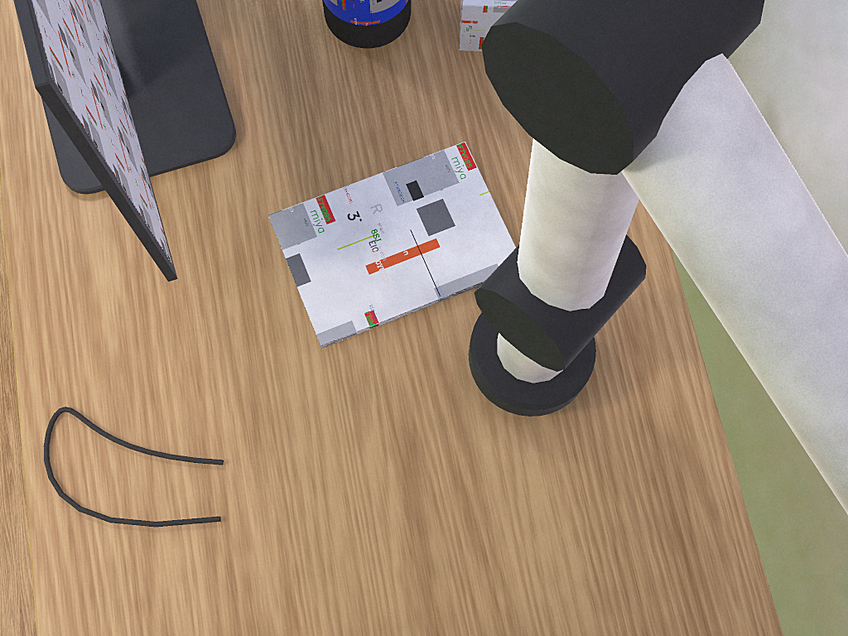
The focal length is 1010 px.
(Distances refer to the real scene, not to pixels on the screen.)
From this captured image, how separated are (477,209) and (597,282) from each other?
31.9 centimetres

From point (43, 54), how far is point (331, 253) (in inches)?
16.19

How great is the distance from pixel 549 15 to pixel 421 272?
0.534 metres

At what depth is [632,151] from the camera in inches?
16.61

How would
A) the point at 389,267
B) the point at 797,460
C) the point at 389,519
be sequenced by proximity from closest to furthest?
1. the point at 389,519
2. the point at 389,267
3. the point at 797,460

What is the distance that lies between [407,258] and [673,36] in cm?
54.3

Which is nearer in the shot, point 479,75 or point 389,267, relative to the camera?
point 389,267

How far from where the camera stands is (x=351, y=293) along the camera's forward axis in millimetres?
924

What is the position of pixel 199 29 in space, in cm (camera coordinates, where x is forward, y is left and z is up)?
(100.4, 22.3, 28.6)

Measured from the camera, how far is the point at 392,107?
0.992 metres

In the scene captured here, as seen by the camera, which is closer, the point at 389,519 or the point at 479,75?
the point at 389,519

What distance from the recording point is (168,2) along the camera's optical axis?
1012mm

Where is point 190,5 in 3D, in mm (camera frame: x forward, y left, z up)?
(1012, 233, 312)

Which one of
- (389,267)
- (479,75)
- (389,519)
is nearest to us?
(389,519)

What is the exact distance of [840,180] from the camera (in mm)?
985

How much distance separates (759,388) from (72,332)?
0.833m

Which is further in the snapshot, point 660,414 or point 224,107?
point 224,107

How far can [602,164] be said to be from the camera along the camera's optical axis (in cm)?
44.8

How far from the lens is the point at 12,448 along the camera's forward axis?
1.692m

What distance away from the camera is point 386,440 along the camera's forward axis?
893 mm

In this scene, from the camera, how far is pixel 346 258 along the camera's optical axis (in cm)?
93.4

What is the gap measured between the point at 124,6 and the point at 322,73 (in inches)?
8.28

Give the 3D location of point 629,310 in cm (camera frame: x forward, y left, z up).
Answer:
(93.2, -19.0, 0.7)
